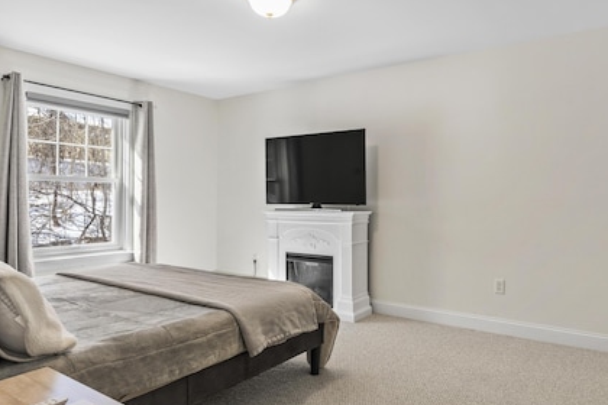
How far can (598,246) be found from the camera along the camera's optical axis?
3205 millimetres

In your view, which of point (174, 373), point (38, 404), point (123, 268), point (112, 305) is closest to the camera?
point (38, 404)

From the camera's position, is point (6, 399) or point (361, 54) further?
point (361, 54)

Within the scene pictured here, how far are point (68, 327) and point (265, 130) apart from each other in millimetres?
3520

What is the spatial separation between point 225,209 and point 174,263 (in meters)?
0.91

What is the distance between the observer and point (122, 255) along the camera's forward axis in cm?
488

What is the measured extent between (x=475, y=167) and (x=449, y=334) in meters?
1.45

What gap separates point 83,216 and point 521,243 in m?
4.17

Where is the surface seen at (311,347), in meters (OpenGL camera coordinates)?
(0.06, -0.92, -2.87)

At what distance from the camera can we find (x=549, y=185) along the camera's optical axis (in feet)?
11.2

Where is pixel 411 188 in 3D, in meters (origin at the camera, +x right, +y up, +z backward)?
(1.02, 0.13, -4.17)

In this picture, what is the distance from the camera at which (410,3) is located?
2.94 m

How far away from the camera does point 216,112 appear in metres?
5.85

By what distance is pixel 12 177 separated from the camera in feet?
12.9

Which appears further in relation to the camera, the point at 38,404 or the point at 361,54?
the point at 361,54

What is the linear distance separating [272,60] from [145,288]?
7.85 ft

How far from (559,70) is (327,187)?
88.8 inches

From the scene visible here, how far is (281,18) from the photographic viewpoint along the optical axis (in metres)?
3.28

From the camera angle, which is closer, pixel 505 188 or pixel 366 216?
pixel 505 188

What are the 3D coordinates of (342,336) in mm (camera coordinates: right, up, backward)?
(330, -1113, -3739)

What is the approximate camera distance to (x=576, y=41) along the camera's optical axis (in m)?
3.29

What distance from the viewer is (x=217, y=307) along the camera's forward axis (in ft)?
7.98

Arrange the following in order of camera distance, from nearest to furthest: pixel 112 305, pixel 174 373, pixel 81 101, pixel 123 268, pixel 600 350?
pixel 174 373, pixel 112 305, pixel 600 350, pixel 123 268, pixel 81 101
